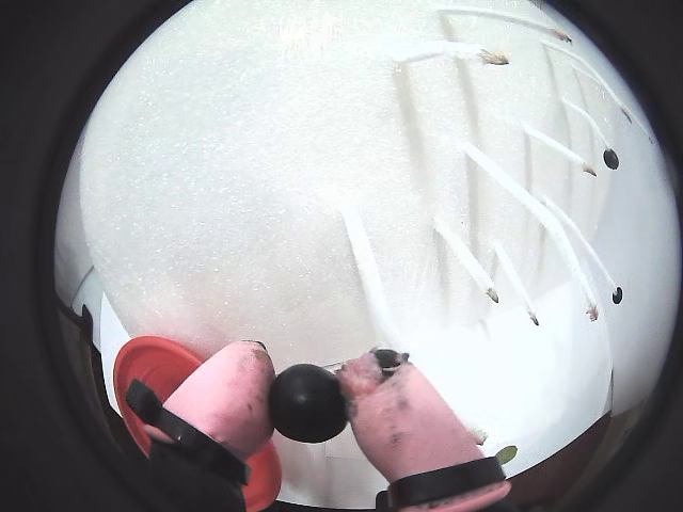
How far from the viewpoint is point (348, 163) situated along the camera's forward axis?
148 millimetres

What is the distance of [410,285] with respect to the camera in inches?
5.87

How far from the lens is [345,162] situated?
14.7 cm

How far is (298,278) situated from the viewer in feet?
0.487

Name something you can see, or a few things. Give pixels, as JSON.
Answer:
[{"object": "blueberry", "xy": [307, 403]}]

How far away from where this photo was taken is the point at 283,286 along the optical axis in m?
0.148
